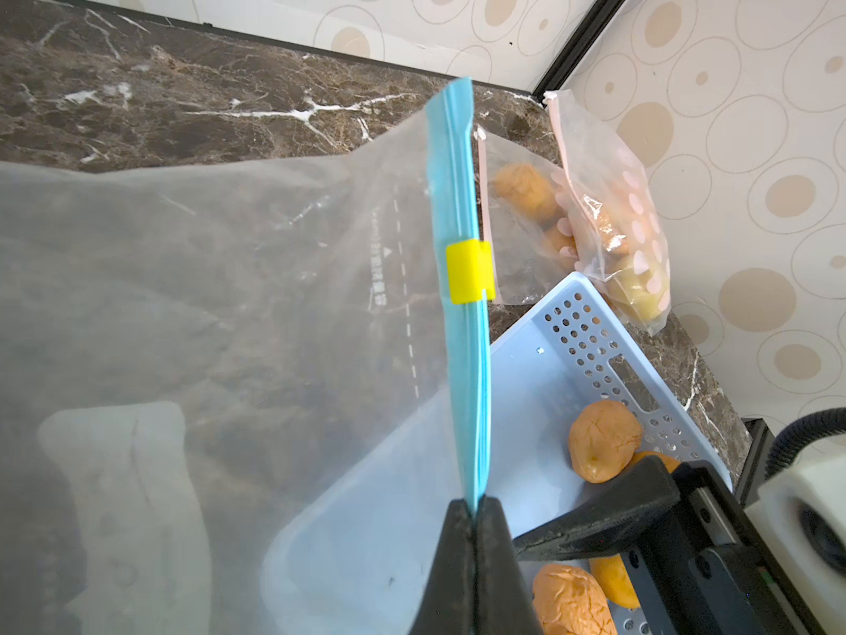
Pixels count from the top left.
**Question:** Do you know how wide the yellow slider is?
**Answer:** 1.2 centimetres

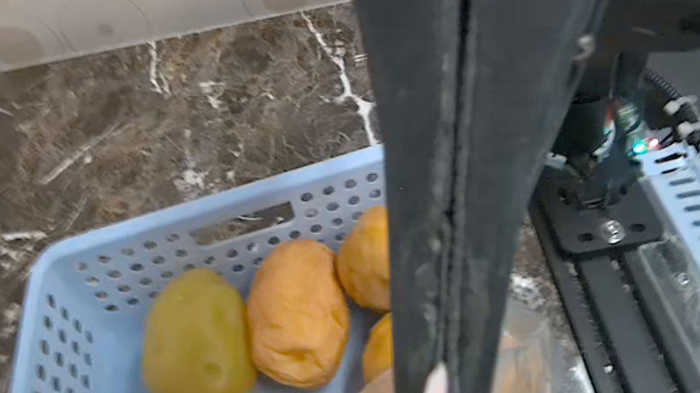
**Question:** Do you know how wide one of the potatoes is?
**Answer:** 6.2 centimetres

